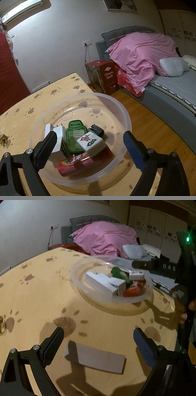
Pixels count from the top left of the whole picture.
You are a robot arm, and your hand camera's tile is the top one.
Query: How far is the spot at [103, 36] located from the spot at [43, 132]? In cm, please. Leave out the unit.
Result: 174.6
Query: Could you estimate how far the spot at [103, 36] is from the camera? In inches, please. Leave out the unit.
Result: 56.6
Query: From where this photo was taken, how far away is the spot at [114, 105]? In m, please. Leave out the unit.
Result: 0.207
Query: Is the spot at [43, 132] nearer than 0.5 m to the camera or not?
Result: yes
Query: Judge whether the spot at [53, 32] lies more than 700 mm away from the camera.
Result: yes
